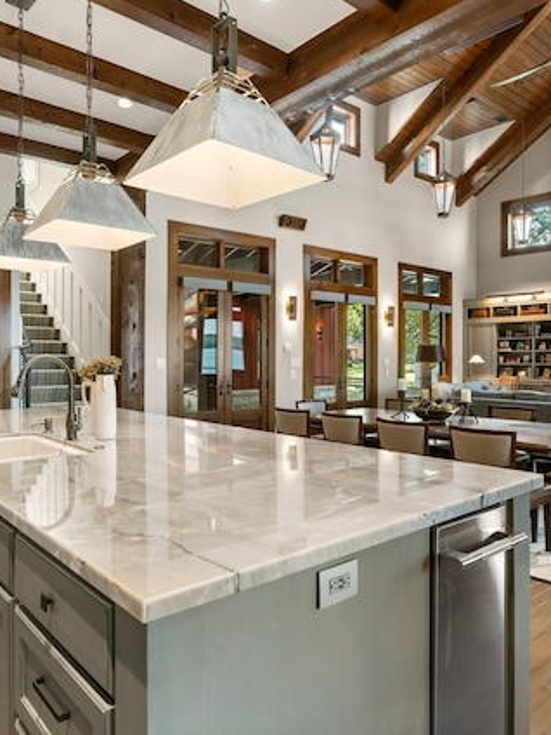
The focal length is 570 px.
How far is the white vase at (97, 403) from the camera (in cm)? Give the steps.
Opposite edges: (99, 374), (100, 440)
True size ≈ 31.6 cm
Apparent size = √((100 - 99)² + (440 - 374)²) = 66 px
Distance = focal length · true size / apparent size = 570 · 31.6 / 66 = 272.9 cm
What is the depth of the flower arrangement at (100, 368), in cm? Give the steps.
Opposite edges: (78, 371), (122, 365)
True size ≈ 22.0 cm
Apparent size = √((122 - 78)² + (371 - 365)²) = 44 px
Distance = focal length · true size / apparent size = 570 · 22.0 / 44 = 285.0 cm
